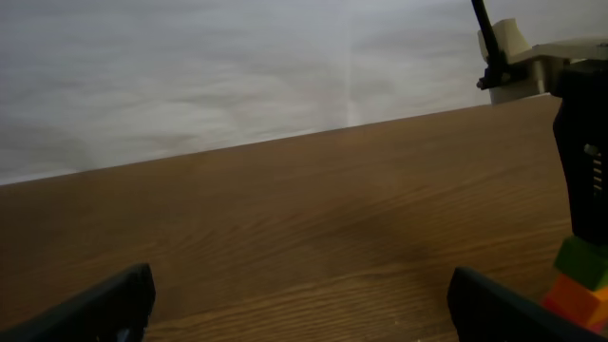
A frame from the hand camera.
**Question:** Could you tell me how far to the left or right the orange cube at (581, 303) is from the fingers? Use cm.
**Answer:** right: 20.2 centimetres

**Question:** Is 9.6 centimetres more than the distance from the fingertips to the green cube at (581, 260)? Yes or no?
**Answer:** no

**Question:** Along the approach direction, how far must the gripper still advance to reach the orange cube at (581, 303)? Use cm.
**Answer:** ~10.0 centimetres

